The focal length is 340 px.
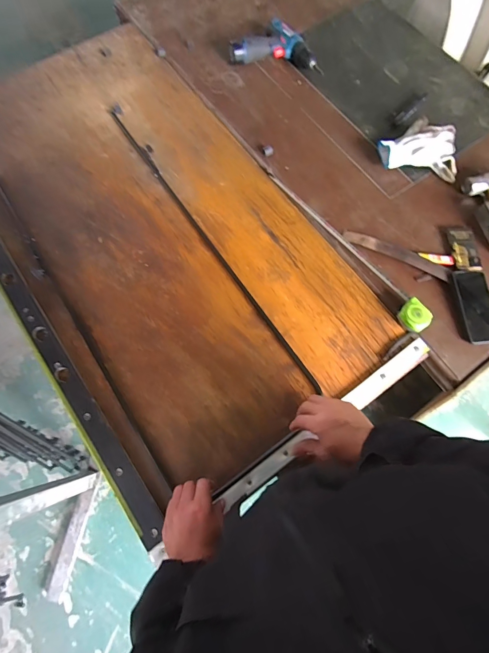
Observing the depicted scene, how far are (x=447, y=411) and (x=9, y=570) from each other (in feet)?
5.671

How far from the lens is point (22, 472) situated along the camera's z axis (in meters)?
1.295

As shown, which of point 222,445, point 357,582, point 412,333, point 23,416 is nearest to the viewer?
point 357,582

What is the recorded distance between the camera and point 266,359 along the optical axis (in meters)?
0.691

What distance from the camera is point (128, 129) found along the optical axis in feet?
2.829

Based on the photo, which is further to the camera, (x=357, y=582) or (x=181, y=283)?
(x=181, y=283)

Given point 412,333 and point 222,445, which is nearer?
point 222,445

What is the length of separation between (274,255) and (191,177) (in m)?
0.281

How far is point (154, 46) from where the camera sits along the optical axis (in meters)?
0.940

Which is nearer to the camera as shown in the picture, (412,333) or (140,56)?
(412,333)

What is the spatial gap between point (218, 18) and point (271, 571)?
1.303 meters

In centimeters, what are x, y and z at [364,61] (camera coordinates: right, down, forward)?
(33.9, -74.9, 96.5)

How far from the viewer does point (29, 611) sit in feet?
3.820

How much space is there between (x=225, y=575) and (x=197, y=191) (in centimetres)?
74.3

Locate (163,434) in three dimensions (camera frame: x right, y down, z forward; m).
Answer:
(-0.151, 0.203, 0.642)

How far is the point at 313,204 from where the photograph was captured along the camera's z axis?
803 millimetres

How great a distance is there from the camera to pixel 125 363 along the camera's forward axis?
68.1 cm

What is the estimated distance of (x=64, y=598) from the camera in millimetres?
1162

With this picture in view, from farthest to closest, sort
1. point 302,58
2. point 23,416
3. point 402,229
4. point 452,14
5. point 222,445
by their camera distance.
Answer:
point 23,416, point 452,14, point 302,58, point 402,229, point 222,445

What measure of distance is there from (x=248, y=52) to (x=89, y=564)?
1688 mm

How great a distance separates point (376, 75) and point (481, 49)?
0.496 metres

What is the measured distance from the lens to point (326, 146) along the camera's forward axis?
33.26 inches

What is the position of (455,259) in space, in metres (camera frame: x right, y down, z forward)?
(0.467, -0.147, 0.755)
